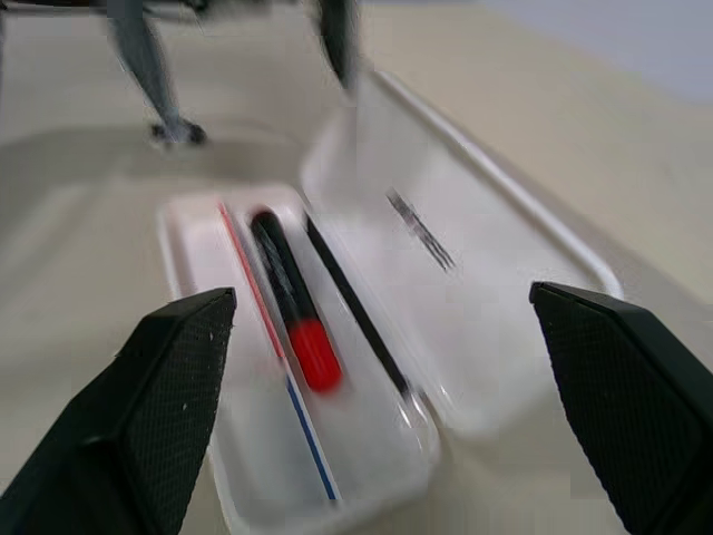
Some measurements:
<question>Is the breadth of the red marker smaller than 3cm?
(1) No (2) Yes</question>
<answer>(2) Yes</answer>
